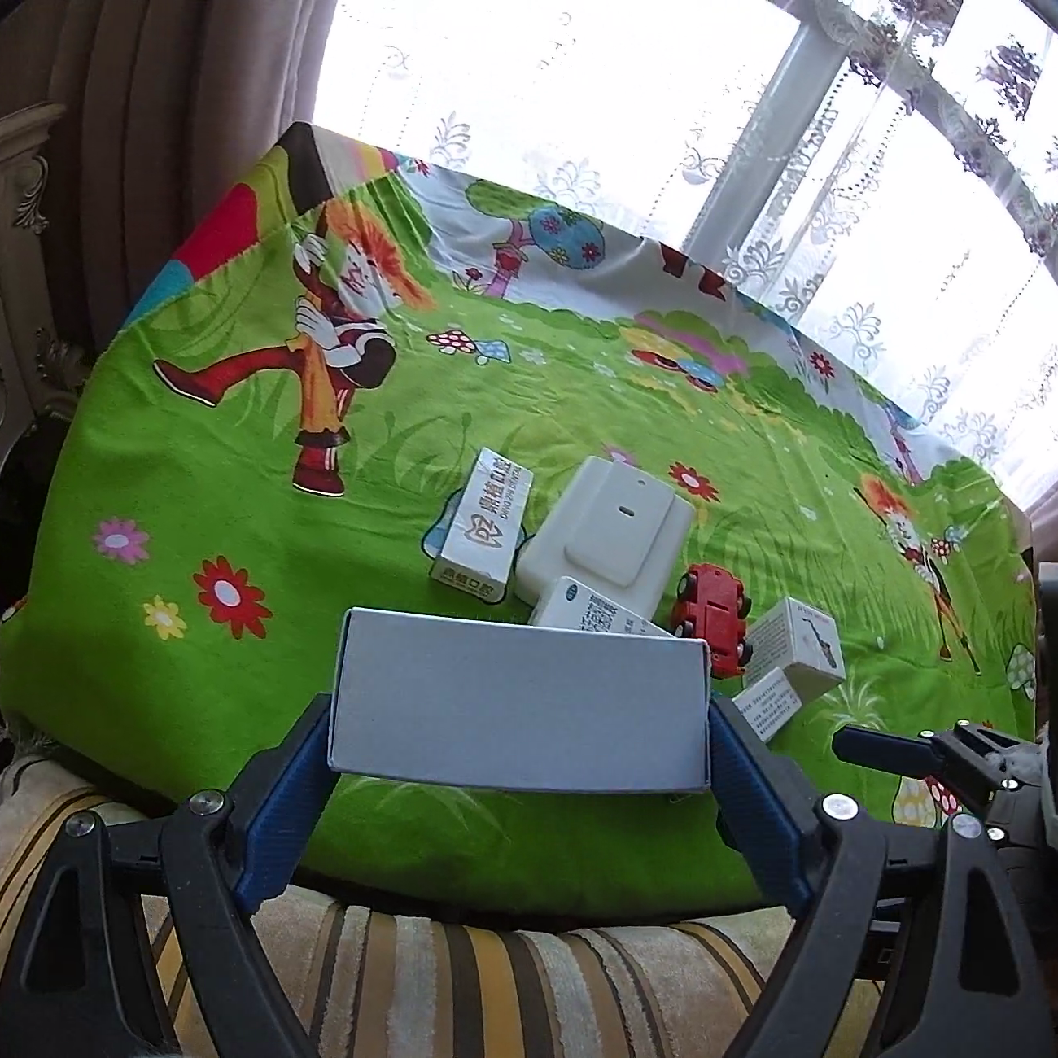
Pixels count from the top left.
Prompt: Is a small leftward camera yaw a good way to centre the green cartoon cloth at pixel [278, 431]?
Response: yes

Prompt: Suppose a fan blew on the red toy car at pixel [713, 608] from the side that faces the centre of the picture. Which way would it get pushed, right or left?
Response: right

